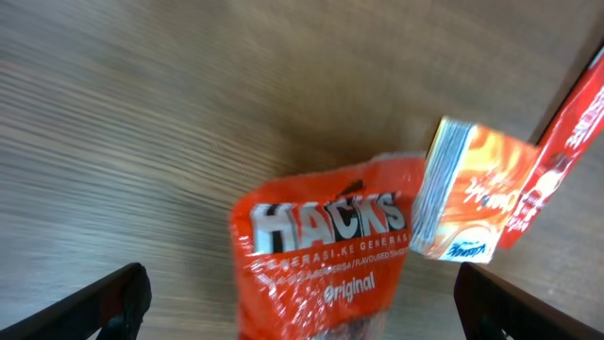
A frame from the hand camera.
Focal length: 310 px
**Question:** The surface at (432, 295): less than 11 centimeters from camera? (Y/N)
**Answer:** N.

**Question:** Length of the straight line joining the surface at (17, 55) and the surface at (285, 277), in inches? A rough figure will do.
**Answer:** 6 inches.

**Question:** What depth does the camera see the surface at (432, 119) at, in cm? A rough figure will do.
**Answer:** 18 centimeters.

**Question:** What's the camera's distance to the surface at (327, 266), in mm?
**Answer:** 125 millimeters.

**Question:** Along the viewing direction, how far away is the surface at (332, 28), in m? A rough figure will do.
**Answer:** 0.15 meters.

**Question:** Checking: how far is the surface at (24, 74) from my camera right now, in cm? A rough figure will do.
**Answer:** 13 centimeters.

